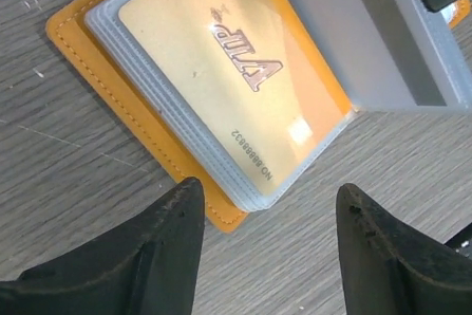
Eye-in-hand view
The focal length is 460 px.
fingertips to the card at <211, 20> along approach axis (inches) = 1.9
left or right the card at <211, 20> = left
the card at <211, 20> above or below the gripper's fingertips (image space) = above
